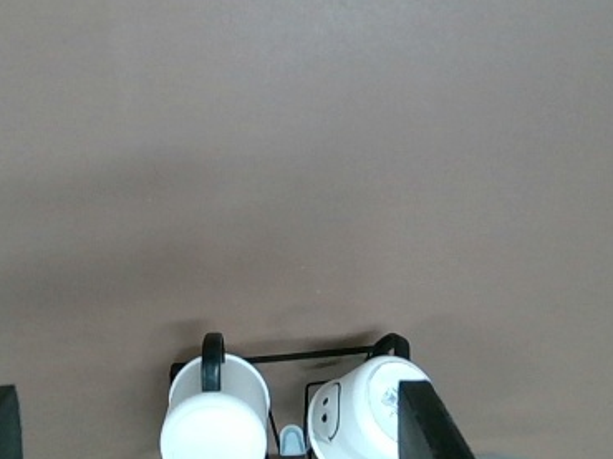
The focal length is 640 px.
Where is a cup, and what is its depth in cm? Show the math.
Position in the image: (212, 434)
Endpoints: (168, 411), (265, 418)
Size in the image = sqrt((265 - 168)**2 + (418 - 411)**2) = 97 px
Physical size ~ 7.9 cm
Depth = focal length * physical size / size in the image = 640 * 7.9 / 97 = 52.1 cm
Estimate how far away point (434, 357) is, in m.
0.664
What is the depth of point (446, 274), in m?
0.651
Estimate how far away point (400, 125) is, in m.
0.627
